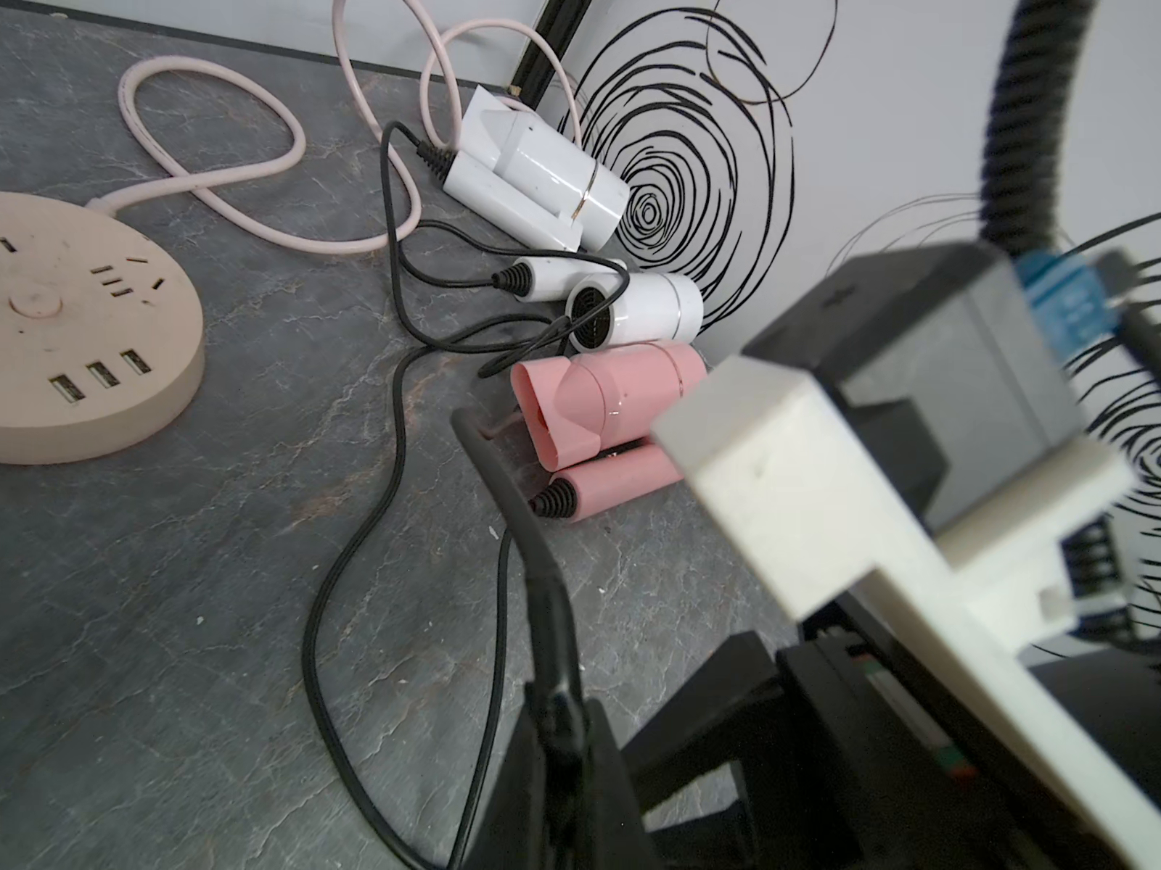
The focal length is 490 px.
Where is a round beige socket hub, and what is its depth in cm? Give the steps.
Position in the image: (38, 328)
Edge pixels: (37, 197), (37, 463)
Size in the image = 463 - 197 = 266 px
Real size ≈ 11.1 cm
Depth = focal length * real size / size in the image = 490 * 11.1 / 266 = 20.4 cm
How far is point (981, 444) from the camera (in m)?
0.060
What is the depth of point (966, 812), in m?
0.081
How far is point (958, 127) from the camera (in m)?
0.398
